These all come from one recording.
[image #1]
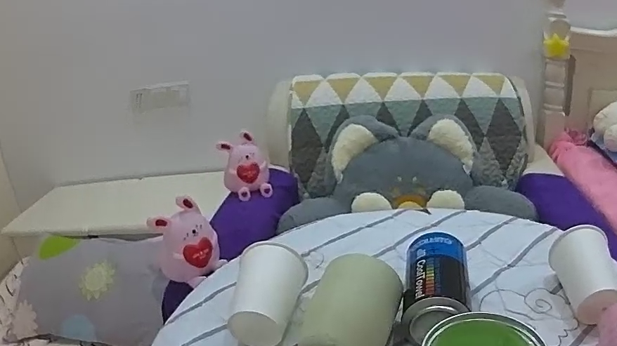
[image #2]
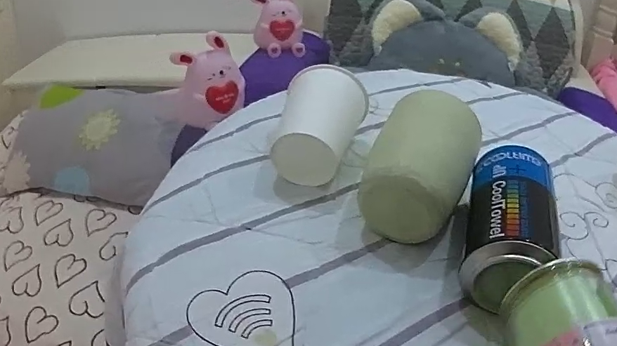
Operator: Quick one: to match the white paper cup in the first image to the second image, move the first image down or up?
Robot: up
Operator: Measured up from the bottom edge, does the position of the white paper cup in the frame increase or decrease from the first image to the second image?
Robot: increase
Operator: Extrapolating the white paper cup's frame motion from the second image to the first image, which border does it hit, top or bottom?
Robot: bottom
